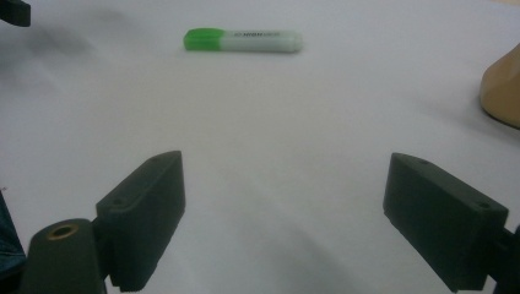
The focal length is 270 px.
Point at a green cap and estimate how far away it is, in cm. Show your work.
Position in the image: (201, 38)
Opposite edges: (184, 39), (218, 39)
Size in pixels = 218 - 184 = 34 px
Physical size: about 3.6 cm
Depth = focal length * physical size / size in pixels = 270 * 3.6 / 34 = 28.6 cm
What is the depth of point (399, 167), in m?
0.089
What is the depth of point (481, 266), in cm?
6.6
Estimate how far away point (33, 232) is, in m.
0.154
